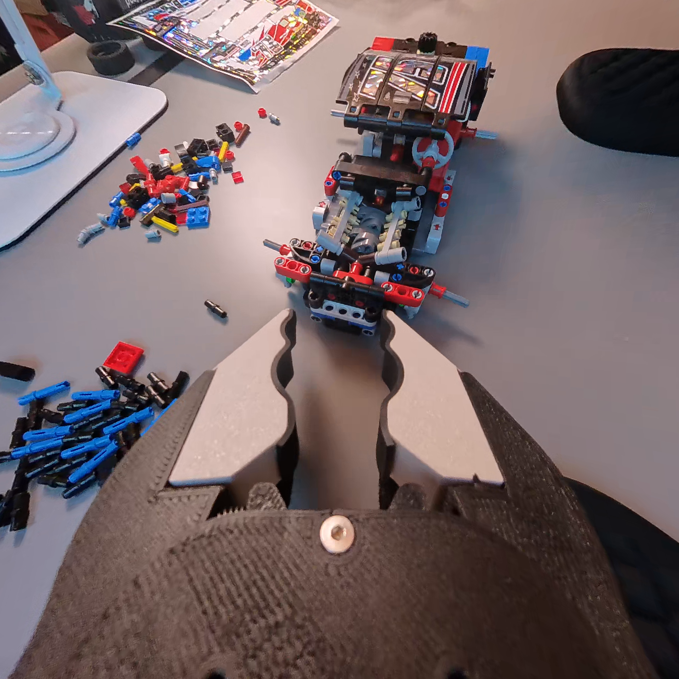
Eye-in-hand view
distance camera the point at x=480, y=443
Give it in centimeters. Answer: 7.1
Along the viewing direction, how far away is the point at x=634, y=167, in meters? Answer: 0.225
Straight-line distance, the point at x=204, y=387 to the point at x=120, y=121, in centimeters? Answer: 33.2
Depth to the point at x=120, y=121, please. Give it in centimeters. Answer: 27.0
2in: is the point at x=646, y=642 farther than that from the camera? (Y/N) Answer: Y
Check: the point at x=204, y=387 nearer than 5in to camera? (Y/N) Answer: Y
